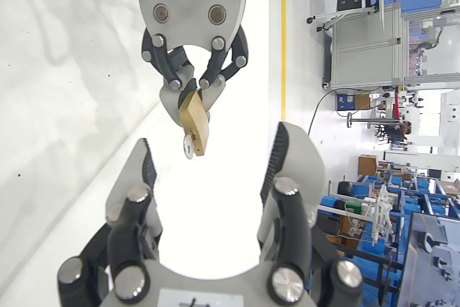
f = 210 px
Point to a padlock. (195, 122)
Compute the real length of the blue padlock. I don't see any blue padlock in this image.
